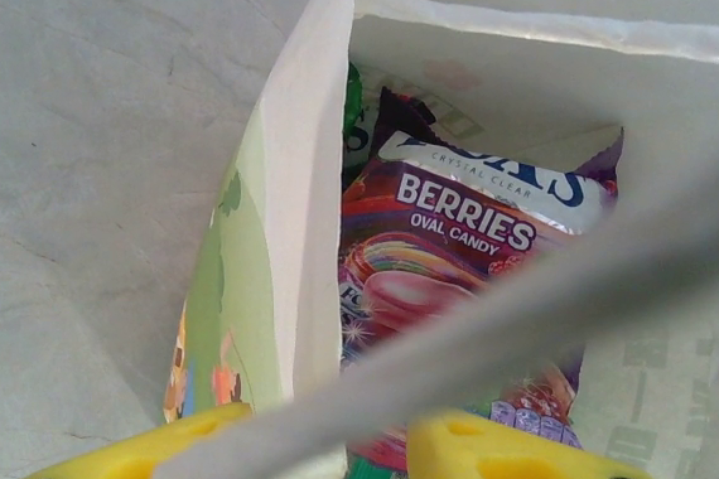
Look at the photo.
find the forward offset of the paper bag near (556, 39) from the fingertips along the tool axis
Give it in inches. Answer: 4 inches
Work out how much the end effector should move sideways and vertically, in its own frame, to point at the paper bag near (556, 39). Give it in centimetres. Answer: Right 8 centimetres, up 6 centimetres
